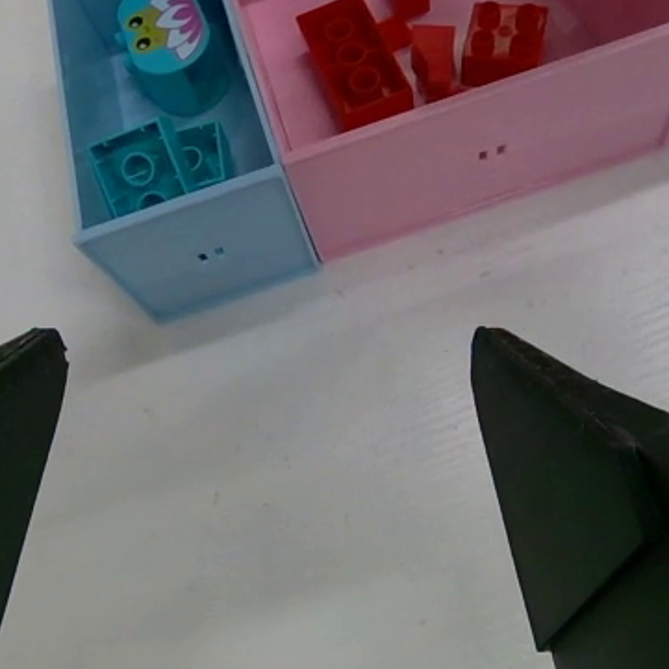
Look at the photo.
What left-right shift would put the TCP in line with the light blue bin at pixel [225, 239]? Round it. Answer: 2 centimeters left.
what depth is the light blue bin at pixel [225, 239] at
Round it. Answer: 26 centimeters.
